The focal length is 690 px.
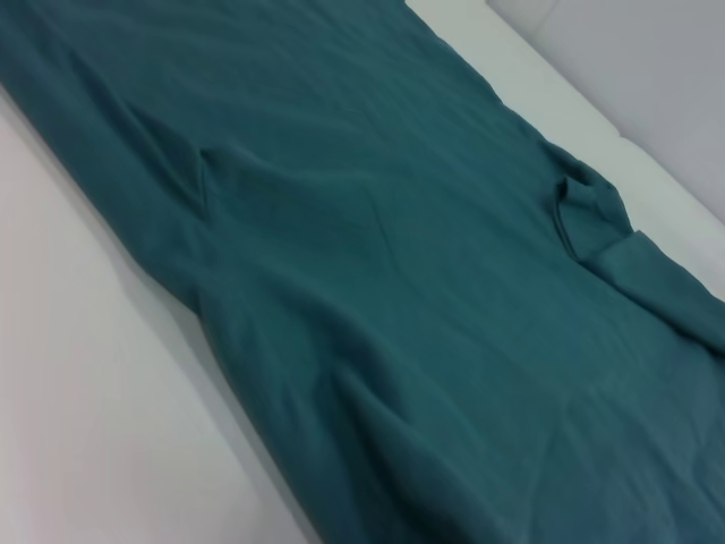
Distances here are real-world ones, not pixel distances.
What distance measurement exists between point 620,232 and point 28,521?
48.3 centimetres

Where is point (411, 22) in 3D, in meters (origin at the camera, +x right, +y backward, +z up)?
(0.059, -0.717, 0.263)

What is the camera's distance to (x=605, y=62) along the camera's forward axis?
0.923 meters

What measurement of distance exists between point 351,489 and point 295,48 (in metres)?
0.352

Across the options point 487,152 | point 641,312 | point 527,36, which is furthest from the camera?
point 527,36

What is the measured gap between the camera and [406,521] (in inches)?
9.66

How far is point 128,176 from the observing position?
0.960ft

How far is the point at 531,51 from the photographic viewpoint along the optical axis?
95.8cm

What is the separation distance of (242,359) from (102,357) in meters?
0.049

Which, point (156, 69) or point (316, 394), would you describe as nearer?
point (316, 394)

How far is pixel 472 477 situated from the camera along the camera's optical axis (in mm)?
277

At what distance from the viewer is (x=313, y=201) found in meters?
0.360

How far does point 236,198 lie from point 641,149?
713 mm

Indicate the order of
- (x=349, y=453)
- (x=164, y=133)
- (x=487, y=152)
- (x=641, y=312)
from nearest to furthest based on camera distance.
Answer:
(x=349, y=453), (x=164, y=133), (x=641, y=312), (x=487, y=152)

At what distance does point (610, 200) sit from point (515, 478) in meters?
0.342

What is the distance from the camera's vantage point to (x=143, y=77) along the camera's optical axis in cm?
35.8

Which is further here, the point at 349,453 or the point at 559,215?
the point at 559,215

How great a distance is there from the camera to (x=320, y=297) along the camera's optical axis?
0.305 metres

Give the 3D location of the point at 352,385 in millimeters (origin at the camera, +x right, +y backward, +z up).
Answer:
(-1, -266, -42)

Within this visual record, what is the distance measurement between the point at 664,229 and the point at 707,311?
18.6cm

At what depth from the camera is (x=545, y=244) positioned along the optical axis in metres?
0.481

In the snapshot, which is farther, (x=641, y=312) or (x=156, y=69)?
(x=641, y=312)

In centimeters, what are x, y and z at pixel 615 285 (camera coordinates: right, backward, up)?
(18.3, -48.8, -0.6)
